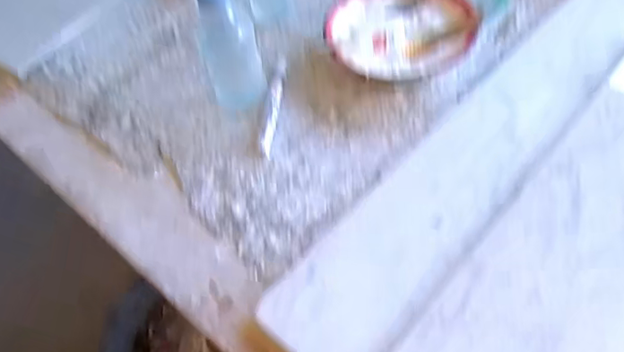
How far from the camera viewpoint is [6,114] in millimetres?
731

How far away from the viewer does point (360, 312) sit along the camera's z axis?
1.687 ft

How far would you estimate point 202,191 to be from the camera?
0.64m

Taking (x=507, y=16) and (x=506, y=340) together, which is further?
(x=507, y=16)

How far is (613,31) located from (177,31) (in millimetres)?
542

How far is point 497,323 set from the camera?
0.49 meters

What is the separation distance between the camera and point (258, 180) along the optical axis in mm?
633

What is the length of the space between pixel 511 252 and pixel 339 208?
0.553 ft

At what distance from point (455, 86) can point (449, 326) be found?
29.6 centimetres

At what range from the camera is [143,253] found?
1.955ft

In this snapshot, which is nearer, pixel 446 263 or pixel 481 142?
pixel 446 263

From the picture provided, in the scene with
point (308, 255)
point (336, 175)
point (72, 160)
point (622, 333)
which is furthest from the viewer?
point (72, 160)

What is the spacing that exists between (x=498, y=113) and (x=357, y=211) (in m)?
0.19

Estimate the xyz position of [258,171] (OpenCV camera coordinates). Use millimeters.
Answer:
(-57, -4, 640)

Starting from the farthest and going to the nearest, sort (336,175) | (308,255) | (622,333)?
(336,175)
(308,255)
(622,333)

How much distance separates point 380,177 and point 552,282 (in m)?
0.19

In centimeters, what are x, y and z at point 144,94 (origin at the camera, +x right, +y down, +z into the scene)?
(-20.5, -9.9, 72.9)

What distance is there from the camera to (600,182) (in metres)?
0.56

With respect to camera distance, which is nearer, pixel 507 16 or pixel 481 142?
pixel 481 142

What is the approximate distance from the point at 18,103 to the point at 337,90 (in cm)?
39.9

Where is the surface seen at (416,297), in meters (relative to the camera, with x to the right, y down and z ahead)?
(0.090, 0.105, 0.514)

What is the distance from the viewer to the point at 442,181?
1.942 feet

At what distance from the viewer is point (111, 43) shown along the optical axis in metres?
0.80
